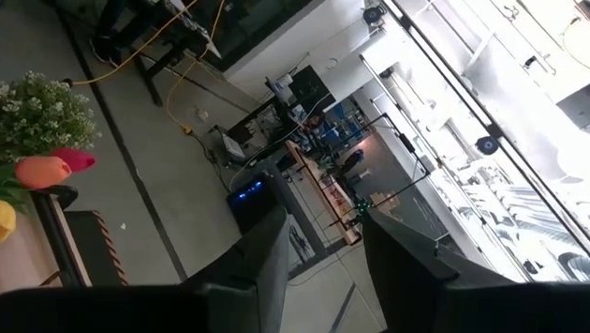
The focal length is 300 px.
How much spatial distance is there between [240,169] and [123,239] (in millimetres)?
1918

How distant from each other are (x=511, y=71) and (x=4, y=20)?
418.9 centimetres

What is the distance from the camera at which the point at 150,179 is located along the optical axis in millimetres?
2288

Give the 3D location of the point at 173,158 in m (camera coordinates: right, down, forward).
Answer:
(-1.070, -0.067, 2.702)

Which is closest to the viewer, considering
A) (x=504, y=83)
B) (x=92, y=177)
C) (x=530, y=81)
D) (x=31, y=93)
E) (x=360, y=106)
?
(x=31, y=93)

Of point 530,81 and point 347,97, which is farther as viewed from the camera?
point 347,97

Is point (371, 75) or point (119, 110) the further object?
point (371, 75)

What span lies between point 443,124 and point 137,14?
4149mm

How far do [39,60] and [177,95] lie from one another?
148.7cm

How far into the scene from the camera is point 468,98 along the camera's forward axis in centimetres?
232.8

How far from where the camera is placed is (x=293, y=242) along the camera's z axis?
3196mm

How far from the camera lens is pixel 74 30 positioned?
256.4 centimetres

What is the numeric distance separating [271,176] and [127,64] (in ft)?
5.852

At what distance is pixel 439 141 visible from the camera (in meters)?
4.572

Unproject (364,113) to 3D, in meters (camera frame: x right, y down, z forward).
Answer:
(1.162, -0.887, 5.018)

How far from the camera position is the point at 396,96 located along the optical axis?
194.18 inches

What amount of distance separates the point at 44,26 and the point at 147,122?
95.8cm

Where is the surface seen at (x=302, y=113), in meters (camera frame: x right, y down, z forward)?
(0.091, -0.592, 3.368)

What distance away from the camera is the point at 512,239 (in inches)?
159.03

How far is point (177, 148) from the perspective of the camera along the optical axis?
9.358 feet

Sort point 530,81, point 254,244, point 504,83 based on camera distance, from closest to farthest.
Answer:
1. point 254,244
2. point 530,81
3. point 504,83

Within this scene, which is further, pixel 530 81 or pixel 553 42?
pixel 530 81

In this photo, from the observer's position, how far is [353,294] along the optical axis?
4460 mm
